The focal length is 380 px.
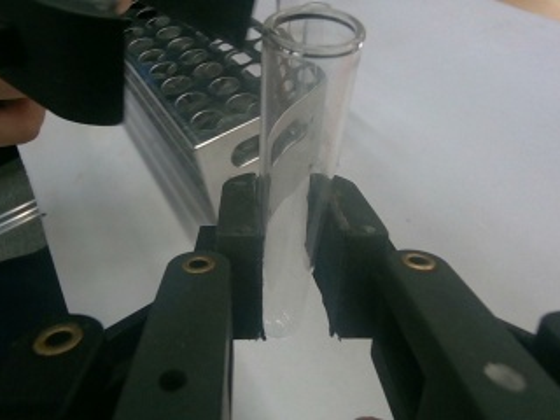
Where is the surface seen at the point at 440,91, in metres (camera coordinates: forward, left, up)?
(0.330, -0.135, 0.100)

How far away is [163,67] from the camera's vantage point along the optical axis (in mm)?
256

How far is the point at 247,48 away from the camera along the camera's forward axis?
0.258 meters

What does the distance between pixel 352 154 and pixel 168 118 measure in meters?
0.139

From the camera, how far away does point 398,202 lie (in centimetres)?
26.1

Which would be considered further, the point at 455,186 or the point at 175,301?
the point at 455,186

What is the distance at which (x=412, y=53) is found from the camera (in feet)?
1.217

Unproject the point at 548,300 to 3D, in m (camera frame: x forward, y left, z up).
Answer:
(0.212, -0.144, -0.049)

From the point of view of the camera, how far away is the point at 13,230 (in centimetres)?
108.4

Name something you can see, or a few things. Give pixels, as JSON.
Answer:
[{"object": "clear glass tube", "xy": [300, 158]}]

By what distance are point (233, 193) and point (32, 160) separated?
30.9 cm

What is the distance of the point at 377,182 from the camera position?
273mm

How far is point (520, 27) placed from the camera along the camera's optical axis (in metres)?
0.383

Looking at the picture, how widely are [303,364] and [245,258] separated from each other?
0.143m

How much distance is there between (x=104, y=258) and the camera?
0.252 m

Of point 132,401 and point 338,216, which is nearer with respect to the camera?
point 132,401

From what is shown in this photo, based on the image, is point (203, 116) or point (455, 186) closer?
point (203, 116)

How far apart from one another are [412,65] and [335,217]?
32.5cm
